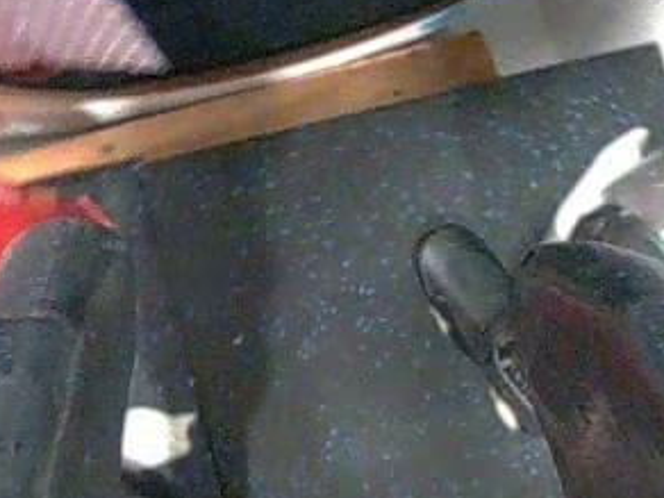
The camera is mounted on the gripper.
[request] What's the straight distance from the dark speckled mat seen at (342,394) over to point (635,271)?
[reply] 0.667 metres
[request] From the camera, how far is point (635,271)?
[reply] 0.086 metres
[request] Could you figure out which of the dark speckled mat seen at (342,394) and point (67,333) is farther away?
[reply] The dark speckled mat seen at (342,394)
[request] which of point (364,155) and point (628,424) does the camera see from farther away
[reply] Point (364,155)
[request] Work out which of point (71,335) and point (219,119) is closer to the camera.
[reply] Point (71,335)
